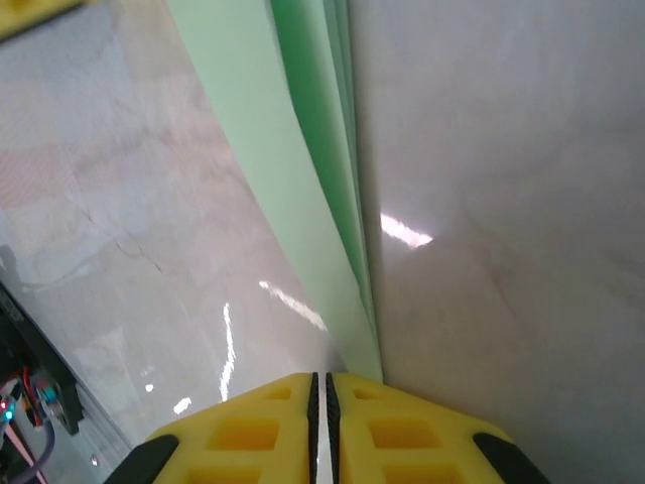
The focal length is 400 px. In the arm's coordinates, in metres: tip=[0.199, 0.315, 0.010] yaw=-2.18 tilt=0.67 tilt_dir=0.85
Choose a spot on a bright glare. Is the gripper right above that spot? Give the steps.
Bright glare: at (393, 227)
Going straight down, the gripper lands at: (332, 384)
Gap right in the image ≈ 0.014 m
Gap up in the image ≈ 0.044 m
Image right, in the arm's axes = (cos(yaw), sin(yaw)) = (cos(-2.18), sin(-2.18)) = (-0.572, -0.820)
Image up, in the arm's axes = (-sin(yaw), cos(yaw)) = (0.820, -0.572)
Move = gap right · image right + gap up · image up = 0.014 · (-0.572, -0.820) + 0.044 · (0.820, -0.572) = (0.028, -0.037) m
Target = tip + move = (0.199, 0.315) + (0.028, -0.037) = (0.227, 0.278) m
Length of the move = √(0.028² + (-0.037)²) = 0.046 m
Lined up (within 0.02 m)? 0.046 ≥ 0.02, so no
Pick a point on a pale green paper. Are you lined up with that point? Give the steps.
Pale green paper: at (229, 35)
Going straight down, the gripper lands at: (332, 384)
Gap right in the image ≈ -0.023 m
Gap up in the image ≈ 0.077 m
Image right, in the arm's axes = (cos(yaw), sin(yaw)) = (cos(-2.18), sin(-2.18)) = (-0.572, -0.820)
Image up, in the arm's axes = (-sin(yaw), cos(yaw)) = (0.820, -0.572)
Move = gap right · image right + gap up · image up = -0.023 · (-0.572, -0.820) + 0.077 · (0.820, -0.572) = (0.076, -0.025) m
Target = tip + move = (0.199, 0.315) + (0.076, -0.025) = (0.275, 0.290) m
Length of the move = √(0.076² + (-0.025)²) = 0.080 m
Lined up (within 0.02 m)? 0.080 ≥ 0.02, so no
